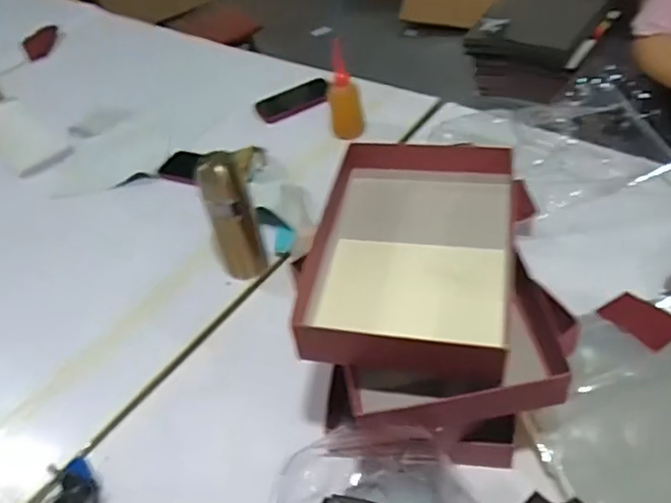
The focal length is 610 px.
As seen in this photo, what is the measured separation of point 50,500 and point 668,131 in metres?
1.112

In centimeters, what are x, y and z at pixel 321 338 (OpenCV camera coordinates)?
(-1.4, 8.8, 62.4)

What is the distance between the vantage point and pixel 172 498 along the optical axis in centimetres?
74.0

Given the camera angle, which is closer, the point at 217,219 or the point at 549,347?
the point at 549,347

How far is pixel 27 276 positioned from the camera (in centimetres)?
127.7

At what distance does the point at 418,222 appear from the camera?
2.606 ft

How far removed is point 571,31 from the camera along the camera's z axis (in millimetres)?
1890

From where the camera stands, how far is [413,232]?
0.798 metres

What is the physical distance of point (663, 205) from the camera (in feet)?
3.089

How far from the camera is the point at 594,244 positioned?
100.8cm

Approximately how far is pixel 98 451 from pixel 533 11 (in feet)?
5.692

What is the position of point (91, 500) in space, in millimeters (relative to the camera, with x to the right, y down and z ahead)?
(-280, 287, 718)

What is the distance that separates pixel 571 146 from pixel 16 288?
1.076m

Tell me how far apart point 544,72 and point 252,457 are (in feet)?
5.304

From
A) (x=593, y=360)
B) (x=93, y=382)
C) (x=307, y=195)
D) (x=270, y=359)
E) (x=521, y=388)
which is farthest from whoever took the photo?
(x=307, y=195)

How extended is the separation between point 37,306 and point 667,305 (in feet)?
3.622

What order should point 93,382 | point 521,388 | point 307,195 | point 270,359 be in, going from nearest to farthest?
point 521,388, point 270,359, point 93,382, point 307,195

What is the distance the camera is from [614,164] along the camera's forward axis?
0.971m

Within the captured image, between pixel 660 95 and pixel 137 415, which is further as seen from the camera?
pixel 660 95

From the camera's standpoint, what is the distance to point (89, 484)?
2.415ft

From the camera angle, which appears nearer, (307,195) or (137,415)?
(137,415)

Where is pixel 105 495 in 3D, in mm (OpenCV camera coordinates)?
(-268, 286, 729)

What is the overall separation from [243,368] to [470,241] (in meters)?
0.348
